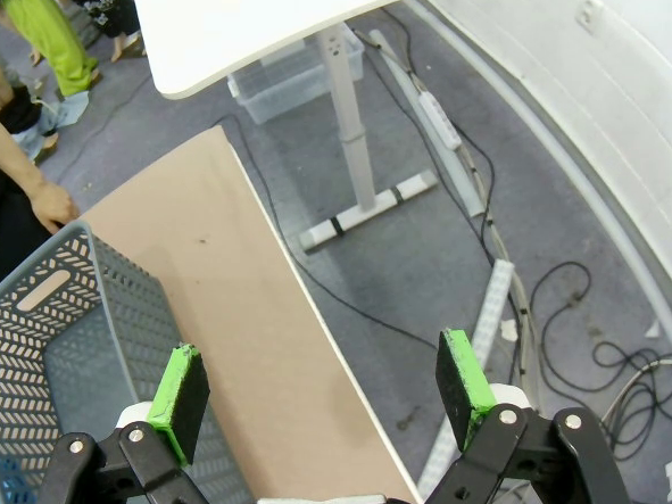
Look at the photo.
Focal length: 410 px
Are the camera and the spot at pixel (x=574, y=297) separated by more than 90 cm?
[A] No [B] Yes
Answer: B
Report the depth value at the spot at pixel (x=169, y=327).
[A] 135 cm [B] 74 cm [C] 245 cm [D] 41 cm
Answer: D
Which is nearer in depth, the spot at pixel (x=505, y=288) or the spot at pixel (x=71, y=156)?
[A] the spot at pixel (x=71, y=156) [B] the spot at pixel (x=505, y=288)
Answer: B
